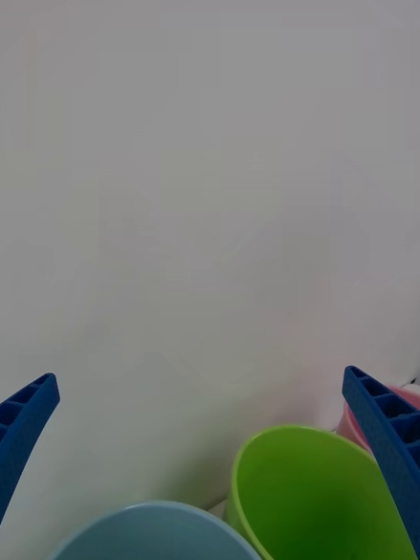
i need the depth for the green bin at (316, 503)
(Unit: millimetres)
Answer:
422mm
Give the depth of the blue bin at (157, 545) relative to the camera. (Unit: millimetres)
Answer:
312mm
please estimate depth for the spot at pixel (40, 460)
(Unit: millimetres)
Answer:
330mm
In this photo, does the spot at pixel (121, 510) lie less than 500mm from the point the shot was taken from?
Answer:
Yes
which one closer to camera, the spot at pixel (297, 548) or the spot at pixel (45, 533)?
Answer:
The spot at pixel (45, 533)
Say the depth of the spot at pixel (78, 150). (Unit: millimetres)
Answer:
258mm
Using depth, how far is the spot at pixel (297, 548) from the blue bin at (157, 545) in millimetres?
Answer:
216mm
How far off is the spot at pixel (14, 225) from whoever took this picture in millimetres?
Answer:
253mm
